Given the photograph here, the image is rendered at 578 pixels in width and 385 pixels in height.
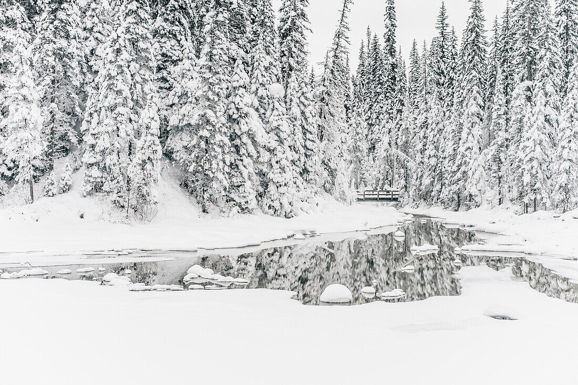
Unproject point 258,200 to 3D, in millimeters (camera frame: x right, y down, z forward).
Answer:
(-2233, 602, 29047)

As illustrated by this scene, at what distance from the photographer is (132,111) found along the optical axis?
2230cm

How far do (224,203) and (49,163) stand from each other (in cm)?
1131

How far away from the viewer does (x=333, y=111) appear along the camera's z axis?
35969 mm

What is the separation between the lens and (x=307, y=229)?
27516 millimetres

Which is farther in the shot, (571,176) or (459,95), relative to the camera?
(459,95)

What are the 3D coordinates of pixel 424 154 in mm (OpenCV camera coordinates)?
(15967, -4433, 46375)

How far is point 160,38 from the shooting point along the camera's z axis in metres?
26.3

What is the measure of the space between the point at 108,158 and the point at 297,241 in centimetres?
1166

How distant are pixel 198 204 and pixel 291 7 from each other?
17510 millimetres

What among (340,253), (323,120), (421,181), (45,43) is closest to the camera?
(340,253)

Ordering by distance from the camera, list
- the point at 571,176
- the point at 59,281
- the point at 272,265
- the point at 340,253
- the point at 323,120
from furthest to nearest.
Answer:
the point at 323,120
the point at 571,176
the point at 340,253
the point at 272,265
the point at 59,281

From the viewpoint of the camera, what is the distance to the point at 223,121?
24688 millimetres

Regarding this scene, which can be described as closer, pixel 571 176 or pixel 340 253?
pixel 340 253

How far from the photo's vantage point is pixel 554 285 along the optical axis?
1296 cm

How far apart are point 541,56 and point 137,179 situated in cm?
3031

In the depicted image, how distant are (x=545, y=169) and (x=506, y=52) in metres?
13.5

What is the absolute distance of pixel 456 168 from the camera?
39125 mm

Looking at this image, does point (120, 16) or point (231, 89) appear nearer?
point (120, 16)

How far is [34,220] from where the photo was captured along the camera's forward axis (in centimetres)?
2088

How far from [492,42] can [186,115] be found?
32573 mm

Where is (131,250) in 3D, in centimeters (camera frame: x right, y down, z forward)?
(-745, 272, 1855)

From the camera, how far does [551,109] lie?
29.6m
